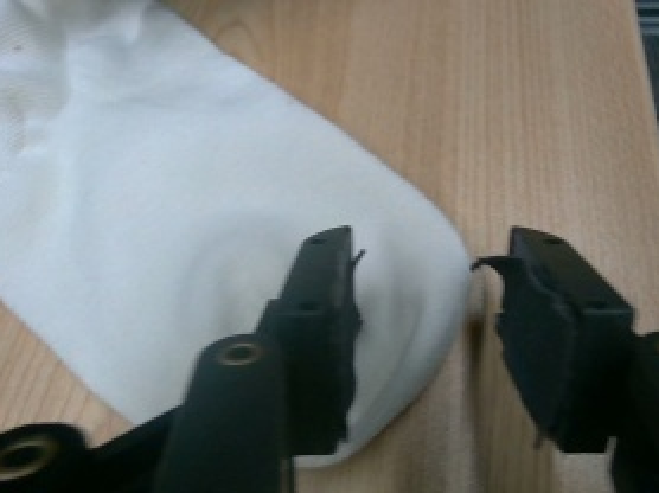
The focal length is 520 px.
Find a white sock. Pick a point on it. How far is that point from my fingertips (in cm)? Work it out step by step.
Where the fingertips would meet: pixel (421, 262), depth ~ 10.8 cm
White sock: pixel (138, 188), depth ~ 11.6 cm
Forward = object depth - fingertip depth = 11.6 - 10.8 = 0.8 cm
Right of the fingertips ~ -6.3 cm
Down from the fingertips ~ -1.7 cm
Distance = sqrt(forward**2 + right**2 + down**2) = sqrt(0.8**2 + (-6.3)**2 + (-1.7)**2) = 6.6 cm
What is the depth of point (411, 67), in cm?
14.4
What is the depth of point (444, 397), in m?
0.106
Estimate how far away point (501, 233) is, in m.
0.121
